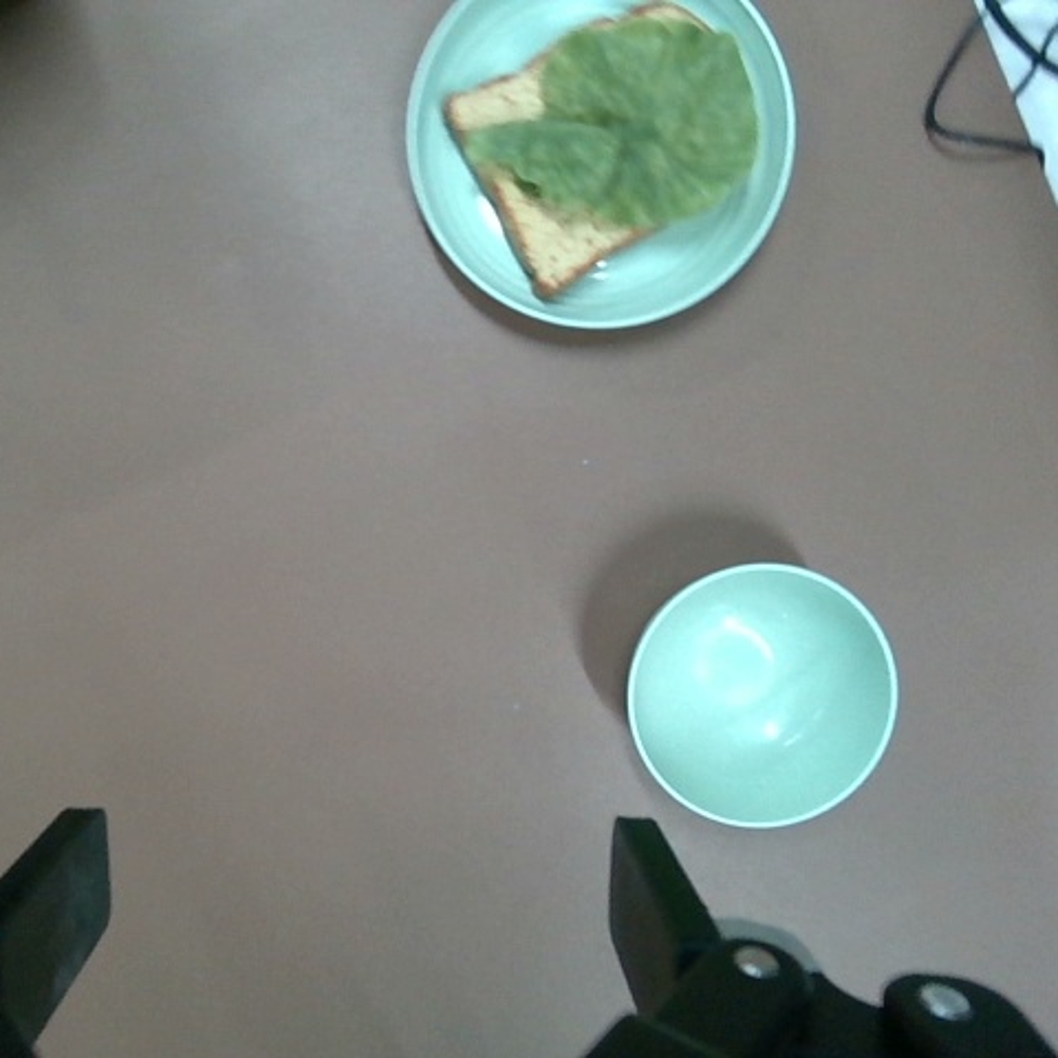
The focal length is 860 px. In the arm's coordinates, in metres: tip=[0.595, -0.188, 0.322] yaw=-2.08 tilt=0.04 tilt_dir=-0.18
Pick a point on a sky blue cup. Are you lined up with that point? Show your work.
Sky blue cup: at (763, 677)
Spot straight below the gripper: (405, 619)
Offset right in the picture: about 0.199 m
Offset up in the picture: about -0.034 m
Picture right, in the arm's axes = (cos(yaw), sin(yaw)) = (cos(-2.08), sin(-2.08)) = (-0.487, -0.873)
Picture up, in the arm's axes = (-sin(yaw), cos(yaw)) = (0.873, -0.487)
Move = offset right * picture right + offset up * picture up = 0.199 * (-0.487, -0.873) + (-0.034) * (0.873, -0.487) = (-0.127, -0.157) m
Target = tip + move = (0.595, -0.188) + (-0.127, -0.157) = (0.468, -0.345) m
Length of the move = sqrt((-0.127)^2 + (-0.157)^2) = 0.202 m
Lined up (within 0.02 m)? 0.202 >= 0.02, so no
